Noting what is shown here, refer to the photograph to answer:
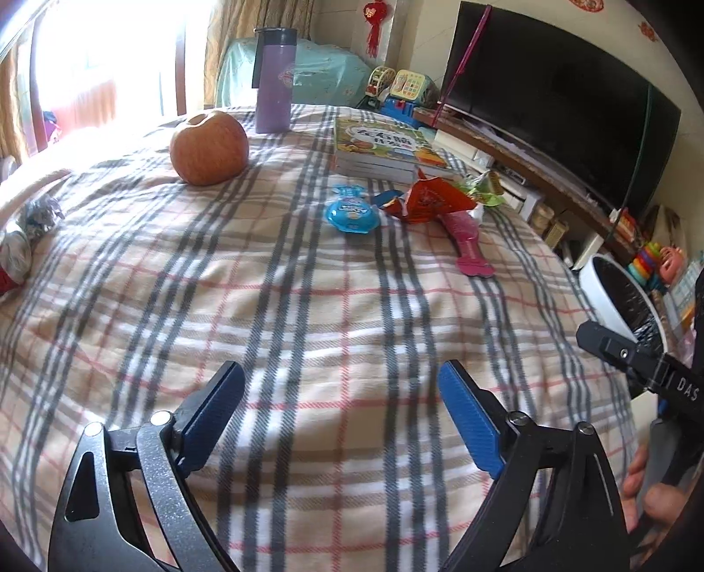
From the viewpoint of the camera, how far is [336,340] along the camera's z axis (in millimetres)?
153

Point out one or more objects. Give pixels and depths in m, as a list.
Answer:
- plaid bed (308,308): 0.167 m
- blue packet (352,216): 0.209 m
- red wrapper (429,200): 0.225 m

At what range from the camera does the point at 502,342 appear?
16.8cm

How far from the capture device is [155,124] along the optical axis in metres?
0.43

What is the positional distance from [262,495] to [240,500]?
1.1cm

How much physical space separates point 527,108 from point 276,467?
59.41 inches

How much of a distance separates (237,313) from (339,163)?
227 mm

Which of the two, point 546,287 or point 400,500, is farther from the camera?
point 546,287

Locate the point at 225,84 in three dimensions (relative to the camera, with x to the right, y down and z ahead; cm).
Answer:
(-84.4, -153.3, 146.5)

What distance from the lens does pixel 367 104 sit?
4.782ft

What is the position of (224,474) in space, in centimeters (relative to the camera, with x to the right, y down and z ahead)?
(-5.2, 8.5, 9.5)

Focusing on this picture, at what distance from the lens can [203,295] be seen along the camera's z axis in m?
0.16

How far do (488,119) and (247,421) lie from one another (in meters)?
1.54

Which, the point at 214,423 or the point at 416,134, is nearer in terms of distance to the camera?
the point at 214,423

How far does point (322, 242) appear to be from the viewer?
0.691 ft

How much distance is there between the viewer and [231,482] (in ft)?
0.31

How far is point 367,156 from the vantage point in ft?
0.97
